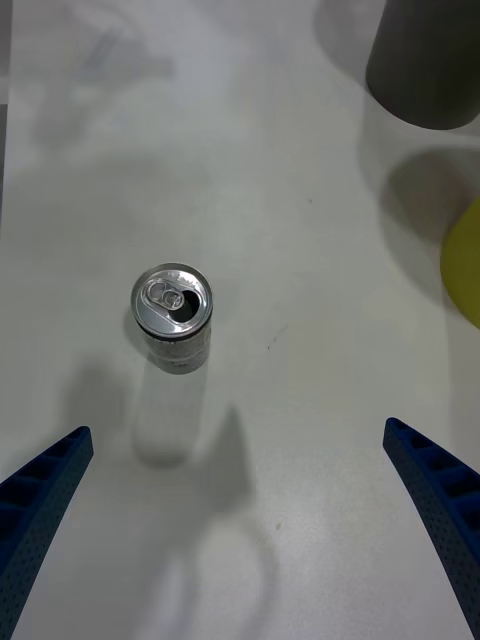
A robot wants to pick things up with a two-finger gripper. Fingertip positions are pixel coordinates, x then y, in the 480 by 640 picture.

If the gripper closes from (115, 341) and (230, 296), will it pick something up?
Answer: Yes

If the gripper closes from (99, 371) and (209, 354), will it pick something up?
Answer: No

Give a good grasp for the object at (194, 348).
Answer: [[121, 323], [225, 311]]

